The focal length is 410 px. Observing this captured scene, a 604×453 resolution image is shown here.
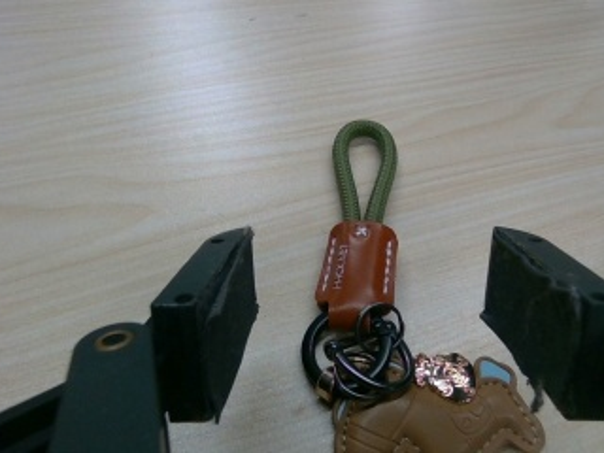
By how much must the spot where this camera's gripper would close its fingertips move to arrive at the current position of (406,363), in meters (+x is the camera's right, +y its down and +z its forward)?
(0.010, 0.032, 0.003)

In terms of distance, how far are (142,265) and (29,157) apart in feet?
0.262

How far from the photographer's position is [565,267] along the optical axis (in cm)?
7.4

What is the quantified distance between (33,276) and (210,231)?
6.0cm

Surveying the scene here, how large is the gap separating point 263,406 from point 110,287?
0.067 meters

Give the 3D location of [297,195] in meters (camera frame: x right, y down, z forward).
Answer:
(-0.001, -0.013, 0.171)

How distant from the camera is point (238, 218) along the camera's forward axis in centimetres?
16.4

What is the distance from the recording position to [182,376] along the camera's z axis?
7.1cm

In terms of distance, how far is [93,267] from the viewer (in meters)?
0.149

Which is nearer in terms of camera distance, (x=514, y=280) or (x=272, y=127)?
(x=514, y=280)

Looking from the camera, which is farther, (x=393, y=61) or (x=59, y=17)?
(x=59, y=17)

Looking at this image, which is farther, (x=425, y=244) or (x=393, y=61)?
(x=393, y=61)

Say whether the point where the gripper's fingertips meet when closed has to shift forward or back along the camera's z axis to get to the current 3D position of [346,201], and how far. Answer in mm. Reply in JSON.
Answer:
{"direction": "forward", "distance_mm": 51}

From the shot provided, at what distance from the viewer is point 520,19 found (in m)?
0.280

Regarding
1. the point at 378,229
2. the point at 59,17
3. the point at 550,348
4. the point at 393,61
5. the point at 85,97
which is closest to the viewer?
the point at 550,348

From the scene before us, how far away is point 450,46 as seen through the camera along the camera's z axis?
0.252 m

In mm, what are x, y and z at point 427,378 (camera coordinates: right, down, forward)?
(36, 44, 115)

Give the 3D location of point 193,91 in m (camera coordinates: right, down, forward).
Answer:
(-0.055, -0.070, 0.217)

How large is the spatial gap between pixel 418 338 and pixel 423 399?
2.4cm

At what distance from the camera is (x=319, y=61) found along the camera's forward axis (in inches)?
9.36

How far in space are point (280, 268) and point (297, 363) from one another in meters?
0.035

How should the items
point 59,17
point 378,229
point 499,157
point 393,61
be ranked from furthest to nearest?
point 59,17, point 393,61, point 499,157, point 378,229

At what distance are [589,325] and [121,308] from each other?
13.1cm

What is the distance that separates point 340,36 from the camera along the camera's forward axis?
256 mm

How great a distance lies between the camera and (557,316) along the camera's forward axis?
6.9 cm

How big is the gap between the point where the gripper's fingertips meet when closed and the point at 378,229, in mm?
31

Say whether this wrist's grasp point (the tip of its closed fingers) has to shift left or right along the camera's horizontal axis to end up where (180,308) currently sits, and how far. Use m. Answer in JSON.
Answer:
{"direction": "left", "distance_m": 0.040}
